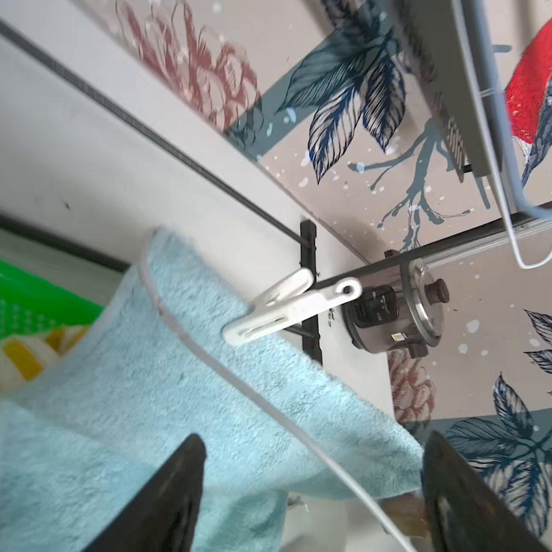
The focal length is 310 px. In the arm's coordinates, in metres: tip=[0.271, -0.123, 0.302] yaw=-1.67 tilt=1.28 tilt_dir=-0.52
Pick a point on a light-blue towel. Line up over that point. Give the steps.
Light-blue towel: pixel (85, 432)
Spot straight below the gripper: (116, 465)
Error right in the picture ≈ -0.021 m
Error up in the picture ≈ 0.010 m
Picture right, in the arm's axes = (cos(yaw), sin(yaw)) = (cos(-1.67), sin(-1.67)) = (-0.099, -0.995)
Picture up, in the arm's axes = (-sin(yaw), cos(yaw)) = (0.995, -0.099)
Move = error right × picture right + error up × picture up = -0.021 × (-0.099, -0.995) + 0.010 × (0.995, -0.099) = (0.012, 0.020) m
Target = tip + move = (0.271, -0.123) + (0.012, 0.020) = (0.283, -0.103) m
Distance to move = √(0.012² + 0.020²) = 0.023 m
Lined up before the move (within 0.02 m)? 0.023 ≥ 0.02, so no
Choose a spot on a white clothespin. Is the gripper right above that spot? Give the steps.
White clothespin: pixel (284, 305)
Spot straight below the gripper: (116, 465)
Error right in the picture ≈ 0.019 m
Error up in the picture ≈ 0.063 m
Picture right, in the arm's axes = (cos(yaw), sin(yaw)) = (cos(-1.67), sin(-1.67)) = (-0.099, -0.995)
Picture up, in the arm's axes = (-sin(yaw), cos(yaw)) = (0.995, -0.099)
Move = error right × picture right + error up × picture up = 0.019 × (-0.099, -0.995) + 0.063 × (0.995, -0.099) = (0.061, -0.025) m
Target = tip + move = (0.271, -0.123) + (0.061, -0.025) = (0.332, -0.148) m
Distance to move = √(0.061² + (-0.025)²) = 0.066 m
Lined up (within 0.02 m)? 0.066 ≥ 0.02, so no
